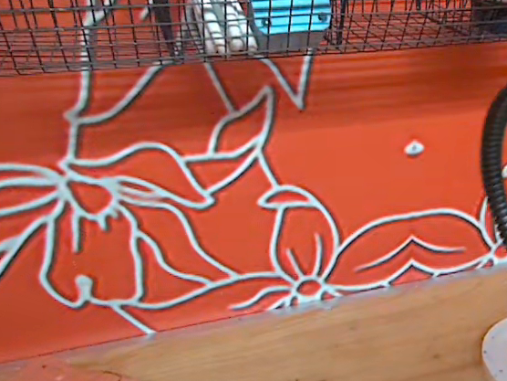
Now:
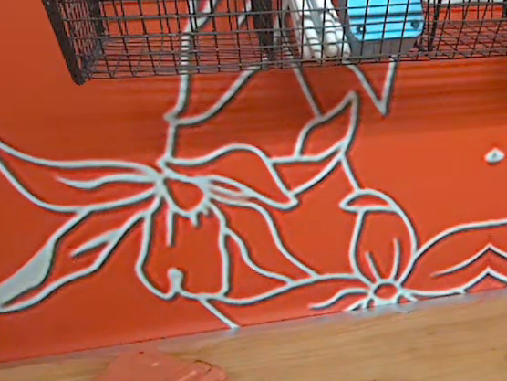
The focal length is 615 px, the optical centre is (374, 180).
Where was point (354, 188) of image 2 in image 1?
[272, 185]
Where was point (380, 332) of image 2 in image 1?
[302, 330]
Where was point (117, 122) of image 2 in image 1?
[11, 122]
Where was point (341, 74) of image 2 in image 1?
[254, 68]
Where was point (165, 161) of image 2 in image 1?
[67, 162]
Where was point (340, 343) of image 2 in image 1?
[262, 344]
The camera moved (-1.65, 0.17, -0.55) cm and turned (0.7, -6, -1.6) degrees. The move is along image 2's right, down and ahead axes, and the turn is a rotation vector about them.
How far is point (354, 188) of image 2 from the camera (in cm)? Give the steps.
Match in image 1: (272, 185)
Lens distortion: small
With the camera's turn undone = (272, 185) rotated by (-0.7, 6, 1.6) degrees = (337, 190)
Parallax in x = 337 - 354 = -17 px
Pixels from centre = 337 - 374 = -37 px
Depth = (focal length * move right - pixels from centre * move ahead) / parallax = (615 * (-1.65) - (-37) * (-0.55)) / (-17) = (-1014.75 - 20.35) / (-17) = -1035.1 / (-17) = 60.9 cm
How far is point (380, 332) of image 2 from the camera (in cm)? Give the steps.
Match in image 1: (302, 330)
Lens distortion: small, but non-square pixels can throw off triangulation
Depth ~ 59.8 cm
